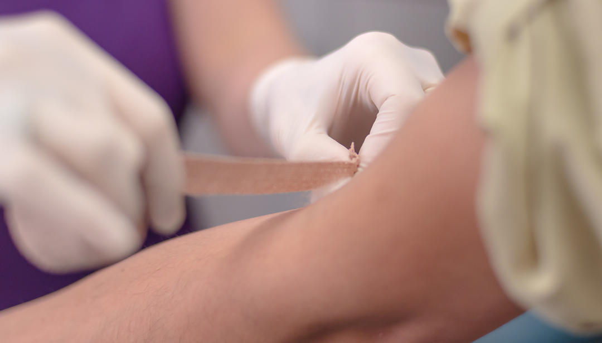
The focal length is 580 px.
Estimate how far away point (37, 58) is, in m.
0.233
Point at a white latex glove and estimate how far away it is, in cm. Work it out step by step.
Position in the image: (341, 98)
Endpoints: (257, 129), (437, 66)
Apparent size = sqrt((437 - 257)**2 + (129 - 66)**2) = 191 px
True size ~ 11.3 cm
Depth = focal length * true size / apparent size = 580 * 11.3 / 191 = 34.3 cm
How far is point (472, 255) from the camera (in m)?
0.239
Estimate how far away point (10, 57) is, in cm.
22.8
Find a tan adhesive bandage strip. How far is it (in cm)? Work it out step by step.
Position in the image: (261, 174)
Endpoints: (187, 177), (356, 170)
Apparent size = sqrt((356 - 187)**2 + (177 - 170)**2) = 169 px
True size ~ 8.1 cm
Depth = focal length * true size / apparent size = 580 * 8.1 / 169 = 27.8 cm
